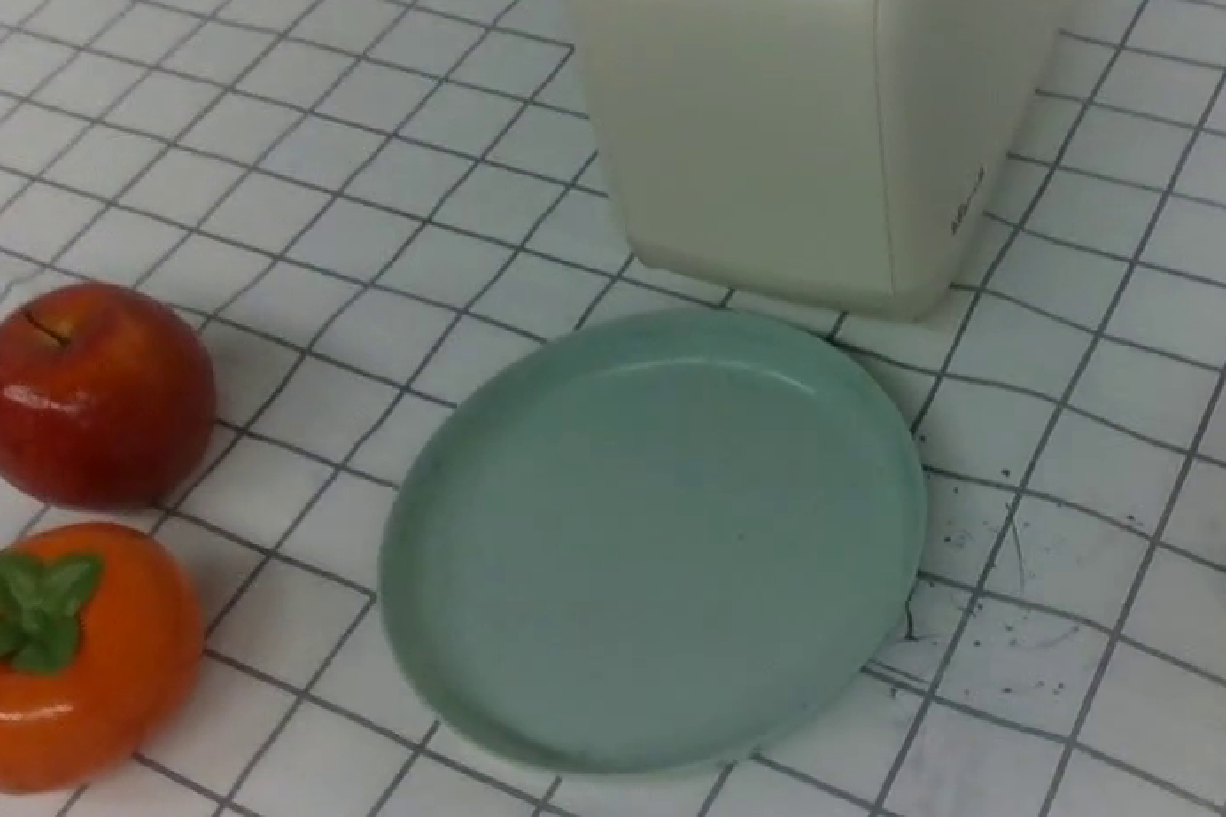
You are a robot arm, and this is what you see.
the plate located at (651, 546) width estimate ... 18.8 cm
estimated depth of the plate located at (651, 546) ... 55.8 cm
